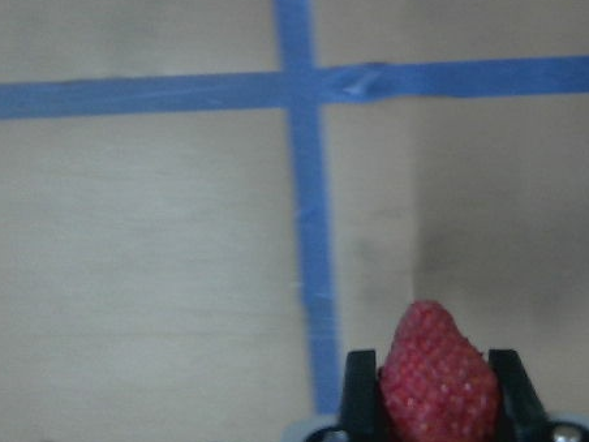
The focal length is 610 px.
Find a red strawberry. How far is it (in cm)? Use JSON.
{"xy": [441, 395], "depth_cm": 13.1}
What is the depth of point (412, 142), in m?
0.17
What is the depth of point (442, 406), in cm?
12.9
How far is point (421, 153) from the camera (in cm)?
17.4
